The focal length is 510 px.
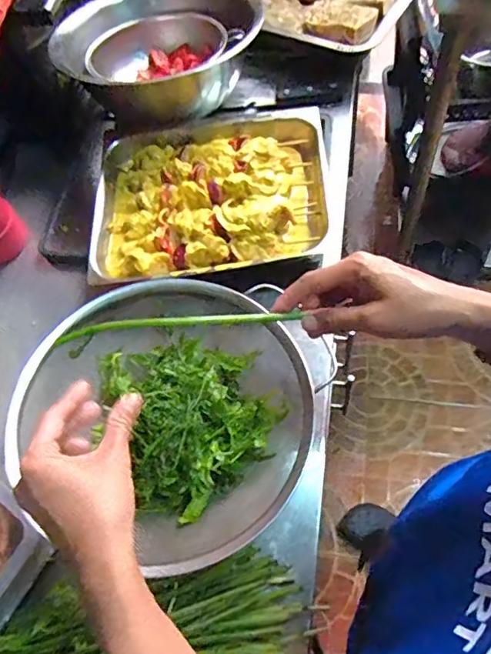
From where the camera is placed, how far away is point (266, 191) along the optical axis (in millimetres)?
596

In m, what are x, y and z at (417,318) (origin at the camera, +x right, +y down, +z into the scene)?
(0.117, -0.006, 0.350)

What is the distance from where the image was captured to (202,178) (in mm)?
612

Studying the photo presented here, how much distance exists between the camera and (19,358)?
56.6cm

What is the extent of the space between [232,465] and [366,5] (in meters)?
0.654

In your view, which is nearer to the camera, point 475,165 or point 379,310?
point 379,310

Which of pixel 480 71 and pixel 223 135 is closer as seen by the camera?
pixel 223 135

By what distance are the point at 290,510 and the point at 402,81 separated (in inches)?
43.97

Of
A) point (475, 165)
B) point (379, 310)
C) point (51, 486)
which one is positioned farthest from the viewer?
point (475, 165)

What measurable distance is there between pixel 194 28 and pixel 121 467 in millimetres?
648

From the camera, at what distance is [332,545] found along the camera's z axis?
1.194 m

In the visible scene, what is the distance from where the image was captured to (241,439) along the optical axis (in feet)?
1.588

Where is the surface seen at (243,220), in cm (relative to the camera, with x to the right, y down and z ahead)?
(-0.2, -11.6, 55.8)

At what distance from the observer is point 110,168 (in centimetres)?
64.9

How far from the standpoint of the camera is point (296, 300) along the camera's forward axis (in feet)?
1.268

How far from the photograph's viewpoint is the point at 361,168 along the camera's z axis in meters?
1.591

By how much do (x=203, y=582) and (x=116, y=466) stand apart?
0.142 metres

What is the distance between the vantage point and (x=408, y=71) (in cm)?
118.7

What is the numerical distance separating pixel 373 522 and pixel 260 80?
96.6 cm

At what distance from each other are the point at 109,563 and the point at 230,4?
0.705 meters

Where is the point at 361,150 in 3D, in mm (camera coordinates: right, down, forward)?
(367, -560, 1628)

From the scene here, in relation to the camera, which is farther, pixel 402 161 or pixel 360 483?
pixel 402 161

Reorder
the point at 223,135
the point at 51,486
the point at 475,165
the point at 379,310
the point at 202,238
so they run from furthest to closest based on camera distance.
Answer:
1. the point at 475,165
2. the point at 223,135
3. the point at 202,238
4. the point at 379,310
5. the point at 51,486
